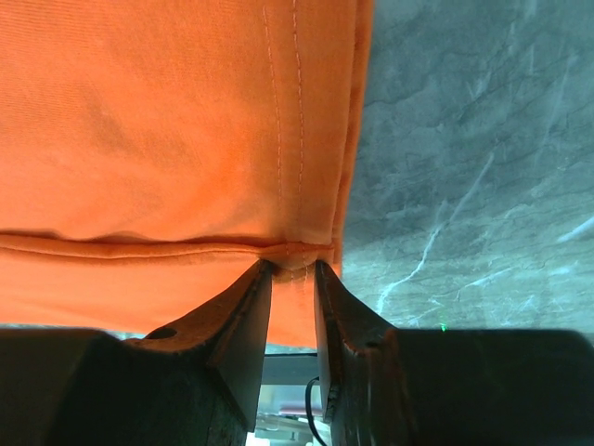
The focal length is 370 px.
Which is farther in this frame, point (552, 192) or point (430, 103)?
point (552, 192)

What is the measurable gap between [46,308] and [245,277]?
0.17 meters

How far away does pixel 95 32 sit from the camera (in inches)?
2.95

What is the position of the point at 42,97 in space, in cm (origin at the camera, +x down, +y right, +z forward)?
(-3.1, -6.5, 9.0)

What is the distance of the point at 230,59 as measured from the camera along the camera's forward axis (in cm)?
7.8

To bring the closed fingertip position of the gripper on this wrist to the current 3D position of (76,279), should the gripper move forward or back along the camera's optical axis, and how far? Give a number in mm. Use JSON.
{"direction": "forward", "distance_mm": 27}

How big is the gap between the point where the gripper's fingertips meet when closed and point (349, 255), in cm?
2.4

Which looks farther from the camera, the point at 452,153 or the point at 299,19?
the point at 452,153

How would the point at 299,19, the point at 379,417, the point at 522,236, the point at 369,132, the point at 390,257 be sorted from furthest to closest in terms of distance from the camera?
the point at 390,257
the point at 522,236
the point at 369,132
the point at 299,19
the point at 379,417

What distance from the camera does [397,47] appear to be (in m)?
0.07

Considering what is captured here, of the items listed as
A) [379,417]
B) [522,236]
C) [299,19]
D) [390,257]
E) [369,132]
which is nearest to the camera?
[379,417]

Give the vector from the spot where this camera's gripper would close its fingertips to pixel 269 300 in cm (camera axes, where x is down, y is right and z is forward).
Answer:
(1.5, -0.9, 0.6)

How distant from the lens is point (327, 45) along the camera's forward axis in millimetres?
73

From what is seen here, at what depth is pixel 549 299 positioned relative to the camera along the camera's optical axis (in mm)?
172

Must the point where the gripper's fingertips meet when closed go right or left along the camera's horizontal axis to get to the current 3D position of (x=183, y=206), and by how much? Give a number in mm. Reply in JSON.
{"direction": "left", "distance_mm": 36}

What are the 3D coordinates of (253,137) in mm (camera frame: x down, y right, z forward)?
(-22, -13, 96)

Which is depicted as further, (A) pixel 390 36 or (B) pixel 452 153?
(B) pixel 452 153

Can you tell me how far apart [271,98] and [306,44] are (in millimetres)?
16

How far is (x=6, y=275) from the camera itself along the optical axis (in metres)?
0.18

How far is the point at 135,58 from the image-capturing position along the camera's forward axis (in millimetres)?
79

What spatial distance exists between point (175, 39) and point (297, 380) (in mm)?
385

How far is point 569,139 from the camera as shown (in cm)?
9.0

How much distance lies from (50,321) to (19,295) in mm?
52

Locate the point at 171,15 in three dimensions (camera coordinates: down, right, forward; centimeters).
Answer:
(-4.0, -2.6, 7.1)

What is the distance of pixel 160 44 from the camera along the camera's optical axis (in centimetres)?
7.6

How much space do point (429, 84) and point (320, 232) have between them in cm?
6.5

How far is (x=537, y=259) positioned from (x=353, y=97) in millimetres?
107
